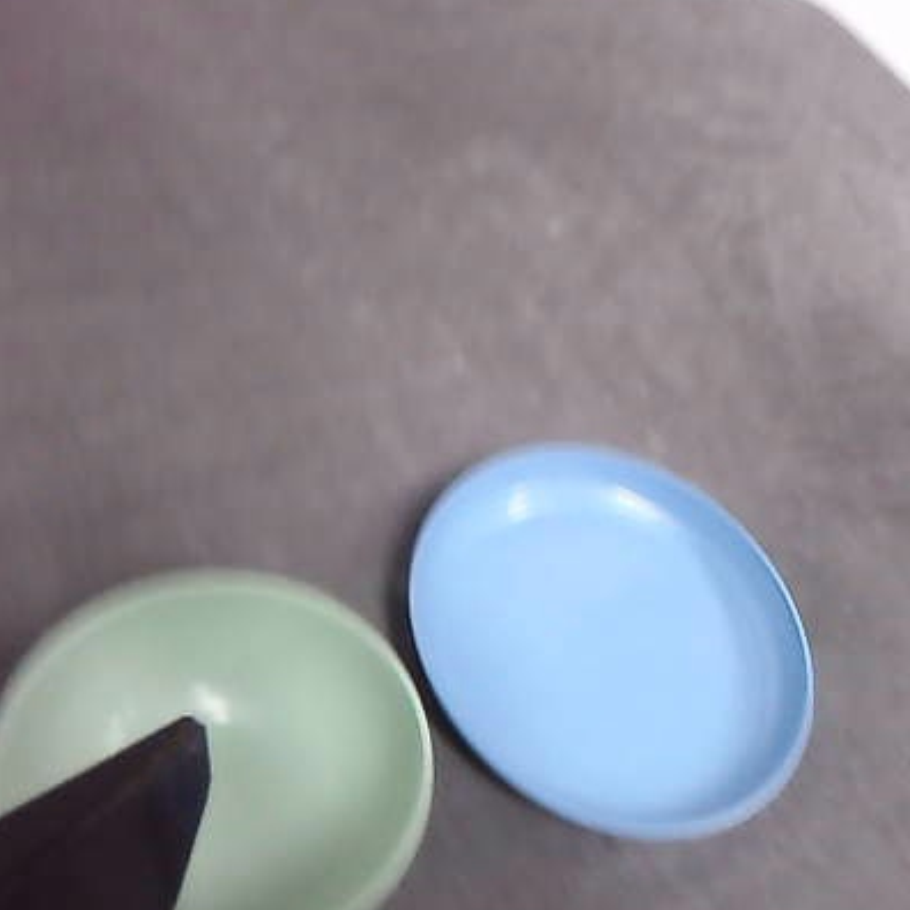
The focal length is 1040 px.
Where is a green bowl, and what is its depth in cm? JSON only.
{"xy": [302, 697], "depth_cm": 40.2}
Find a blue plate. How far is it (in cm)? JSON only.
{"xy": [610, 633], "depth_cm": 49.1}
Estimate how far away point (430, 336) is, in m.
0.574
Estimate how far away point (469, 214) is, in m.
0.653
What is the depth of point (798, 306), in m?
0.740
